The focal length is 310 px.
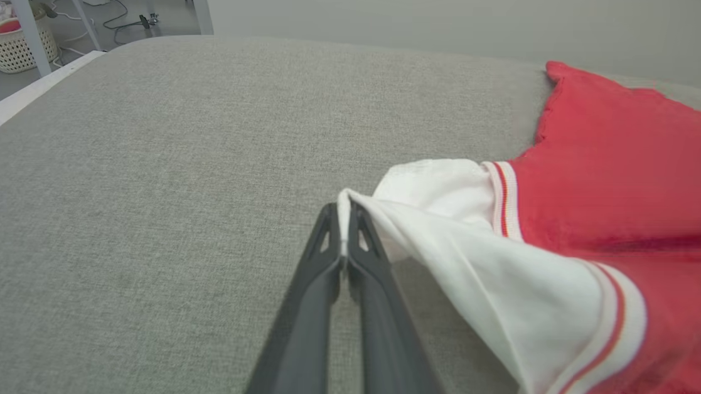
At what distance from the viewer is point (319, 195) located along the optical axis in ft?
0.638

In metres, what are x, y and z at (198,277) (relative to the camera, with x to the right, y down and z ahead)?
(-0.080, 0.042, 0.156)

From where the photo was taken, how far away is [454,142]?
0.787ft

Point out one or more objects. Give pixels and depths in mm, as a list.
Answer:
- wicker basket (12, 45): 853 mm

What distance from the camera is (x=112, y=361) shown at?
12.9 centimetres

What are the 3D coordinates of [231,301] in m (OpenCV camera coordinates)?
(-0.060, 0.053, 0.151)

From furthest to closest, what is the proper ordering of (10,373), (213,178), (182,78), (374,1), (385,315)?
(374,1), (182,78), (213,178), (10,373), (385,315)

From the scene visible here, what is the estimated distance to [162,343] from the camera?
0.447 ft

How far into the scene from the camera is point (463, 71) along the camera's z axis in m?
0.334

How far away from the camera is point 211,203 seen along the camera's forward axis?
185 mm

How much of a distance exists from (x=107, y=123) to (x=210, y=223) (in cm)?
14.7

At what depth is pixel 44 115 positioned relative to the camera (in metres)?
0.244

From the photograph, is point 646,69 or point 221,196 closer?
point 221,196

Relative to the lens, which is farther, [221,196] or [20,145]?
[20,145]

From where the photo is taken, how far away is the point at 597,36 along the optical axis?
1.812 ft

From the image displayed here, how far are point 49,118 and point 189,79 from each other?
12.2cm

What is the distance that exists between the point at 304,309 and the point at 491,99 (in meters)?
0.289

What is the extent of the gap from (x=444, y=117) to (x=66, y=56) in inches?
55.35
